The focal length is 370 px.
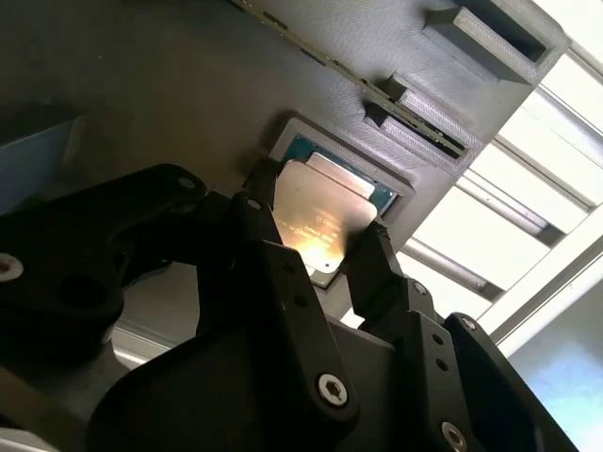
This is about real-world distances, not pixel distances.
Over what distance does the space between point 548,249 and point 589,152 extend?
4.9 centimetres

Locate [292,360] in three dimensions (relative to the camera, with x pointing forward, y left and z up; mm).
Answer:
(64, 1, -23)

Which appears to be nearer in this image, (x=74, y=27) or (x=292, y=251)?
(x=292, y=251)

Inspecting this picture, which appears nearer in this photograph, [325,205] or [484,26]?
[484,26]

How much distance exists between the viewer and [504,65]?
0.118 m

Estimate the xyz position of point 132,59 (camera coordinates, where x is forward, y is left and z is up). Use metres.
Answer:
(0.132, 0.060, 0.059)

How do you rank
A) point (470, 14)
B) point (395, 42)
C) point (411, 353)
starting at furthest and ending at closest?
point (395, 42) > point (470, 14) > point (411, 353)

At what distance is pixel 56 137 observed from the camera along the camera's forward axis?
13.4 centimetres

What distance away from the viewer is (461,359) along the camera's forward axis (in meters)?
0.104

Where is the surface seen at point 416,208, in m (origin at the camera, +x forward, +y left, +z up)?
(0.161, -0.050, 0.007)

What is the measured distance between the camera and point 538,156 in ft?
0.527

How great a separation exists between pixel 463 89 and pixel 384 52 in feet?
0.109

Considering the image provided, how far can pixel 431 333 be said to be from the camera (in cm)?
9.2

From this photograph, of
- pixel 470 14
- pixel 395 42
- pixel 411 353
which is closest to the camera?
pixel 411 353

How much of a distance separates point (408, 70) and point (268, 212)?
0.076m

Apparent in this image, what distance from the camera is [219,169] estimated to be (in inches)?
5.98

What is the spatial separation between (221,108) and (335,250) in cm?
7.1

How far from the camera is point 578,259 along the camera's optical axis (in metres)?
0.185

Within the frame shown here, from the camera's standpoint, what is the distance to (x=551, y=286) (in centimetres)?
19.3

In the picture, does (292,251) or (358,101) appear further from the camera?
(358,101)

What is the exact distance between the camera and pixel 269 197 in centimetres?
12.3

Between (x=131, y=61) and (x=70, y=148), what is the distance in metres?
0.044

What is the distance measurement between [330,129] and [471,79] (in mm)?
55
